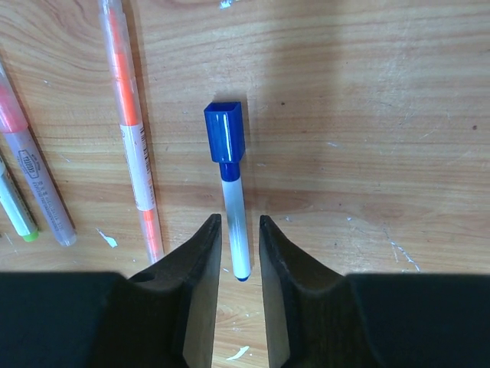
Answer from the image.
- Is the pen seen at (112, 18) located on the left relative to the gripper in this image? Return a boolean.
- True
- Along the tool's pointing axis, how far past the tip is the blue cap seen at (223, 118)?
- ~1 cm
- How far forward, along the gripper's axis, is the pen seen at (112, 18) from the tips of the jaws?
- ~4 cm
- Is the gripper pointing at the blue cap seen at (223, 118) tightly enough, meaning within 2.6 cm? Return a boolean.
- False
